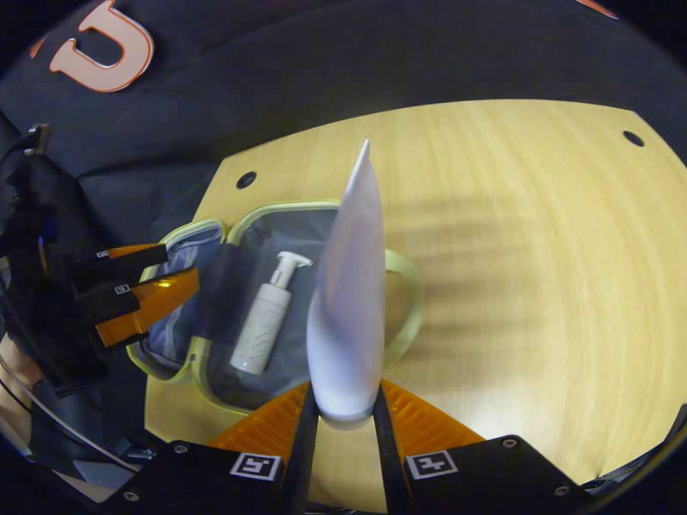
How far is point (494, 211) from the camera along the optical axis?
1.113 feet

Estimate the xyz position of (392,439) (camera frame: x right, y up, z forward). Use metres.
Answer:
(0.019, -0.078, 0.082)

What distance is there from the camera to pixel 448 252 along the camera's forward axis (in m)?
0.34

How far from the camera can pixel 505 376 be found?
0.24m

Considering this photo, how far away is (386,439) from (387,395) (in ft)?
0.12

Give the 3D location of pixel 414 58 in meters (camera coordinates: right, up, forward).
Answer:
(0.121, 0.384, 0.342)

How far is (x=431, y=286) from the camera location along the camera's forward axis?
13.03 inches

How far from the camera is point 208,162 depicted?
1.919ft

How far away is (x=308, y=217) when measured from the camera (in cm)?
38.4

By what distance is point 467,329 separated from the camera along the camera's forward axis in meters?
0.29

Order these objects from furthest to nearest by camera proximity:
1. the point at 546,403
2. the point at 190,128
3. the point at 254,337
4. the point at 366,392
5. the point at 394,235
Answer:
the point at 190,128 → the point at 394,235 → the point at 254,337 → the point at 546,403 → the point at 366,392

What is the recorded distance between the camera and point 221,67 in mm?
342

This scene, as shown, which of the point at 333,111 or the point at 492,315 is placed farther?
the point at 333,111

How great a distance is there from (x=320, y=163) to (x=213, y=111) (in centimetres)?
26.0

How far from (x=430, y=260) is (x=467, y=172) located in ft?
0.58

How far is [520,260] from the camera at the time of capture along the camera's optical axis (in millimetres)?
298

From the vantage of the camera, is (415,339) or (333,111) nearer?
(415,339)

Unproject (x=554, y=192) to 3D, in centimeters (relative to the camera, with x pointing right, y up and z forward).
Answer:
(31.2, 11.1, 31.2)

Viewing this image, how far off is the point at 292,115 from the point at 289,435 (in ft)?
1.95

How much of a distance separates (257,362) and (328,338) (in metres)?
0.27

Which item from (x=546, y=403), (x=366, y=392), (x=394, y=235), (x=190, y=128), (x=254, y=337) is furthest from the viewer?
(x=190, y=128)

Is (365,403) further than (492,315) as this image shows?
No

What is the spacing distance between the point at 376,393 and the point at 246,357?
25.7cm
